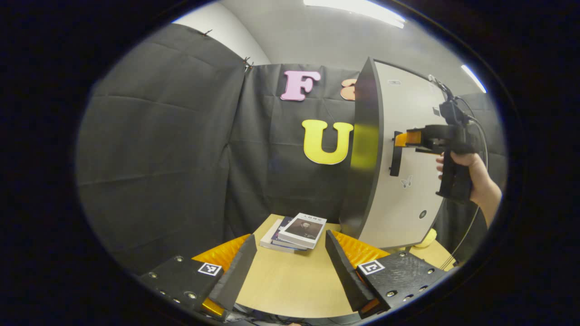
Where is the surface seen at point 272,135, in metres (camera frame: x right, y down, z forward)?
(-0.118, -0.247, 1.016)

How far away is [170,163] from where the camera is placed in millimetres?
583

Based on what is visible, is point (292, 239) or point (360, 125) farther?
point (360, 125)

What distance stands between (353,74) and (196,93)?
1278 mm

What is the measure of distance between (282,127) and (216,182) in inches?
24.91

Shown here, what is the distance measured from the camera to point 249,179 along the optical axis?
3.362 ft

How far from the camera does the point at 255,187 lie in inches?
40.40

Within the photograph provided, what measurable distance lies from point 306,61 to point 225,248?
3.215 m

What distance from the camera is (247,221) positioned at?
3.364 ft

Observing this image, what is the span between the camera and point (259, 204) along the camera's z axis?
102.7 cm

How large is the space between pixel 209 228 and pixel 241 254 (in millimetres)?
905

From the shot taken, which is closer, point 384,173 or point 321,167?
point 384,173

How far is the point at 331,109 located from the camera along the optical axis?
0.971 m

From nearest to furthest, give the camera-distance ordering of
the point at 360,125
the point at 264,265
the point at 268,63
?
the point at 264,265 → the point at 360,125 → the point at 268,63

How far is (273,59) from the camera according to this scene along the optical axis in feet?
7.351

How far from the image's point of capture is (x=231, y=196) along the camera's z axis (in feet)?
3.351

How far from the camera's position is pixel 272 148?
100.8 cm

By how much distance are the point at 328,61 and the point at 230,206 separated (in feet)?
10.018

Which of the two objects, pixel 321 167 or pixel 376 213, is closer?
pixel 376 213

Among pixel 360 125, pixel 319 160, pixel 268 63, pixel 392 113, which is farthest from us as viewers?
pixel 268 63

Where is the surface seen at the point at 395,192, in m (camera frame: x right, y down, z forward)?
(0.360, 0.103, 0.382)

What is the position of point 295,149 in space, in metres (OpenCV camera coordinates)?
(0.047, -0.125, 0.981)

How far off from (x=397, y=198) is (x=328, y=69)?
4.192ft
